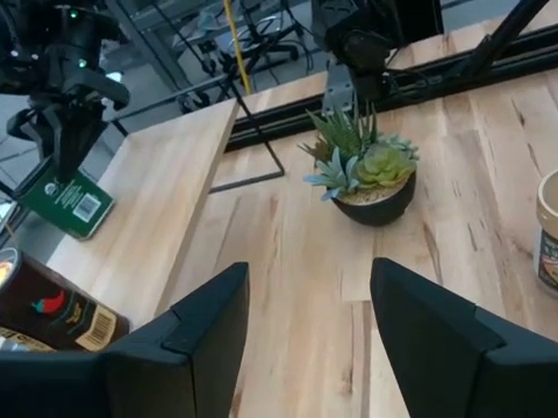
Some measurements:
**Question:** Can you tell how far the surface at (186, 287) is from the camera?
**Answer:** The depth is 51.9cm.

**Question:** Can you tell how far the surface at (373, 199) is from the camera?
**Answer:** The depth is 39.7cm.

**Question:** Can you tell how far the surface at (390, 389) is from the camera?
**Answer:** The depth is 32.8cm.

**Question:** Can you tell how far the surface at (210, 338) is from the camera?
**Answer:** The depth is 6.6cm.

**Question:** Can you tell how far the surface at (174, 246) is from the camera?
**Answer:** The depth is 34.7cm.

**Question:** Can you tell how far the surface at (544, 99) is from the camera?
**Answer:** The depth is 47.0cm.

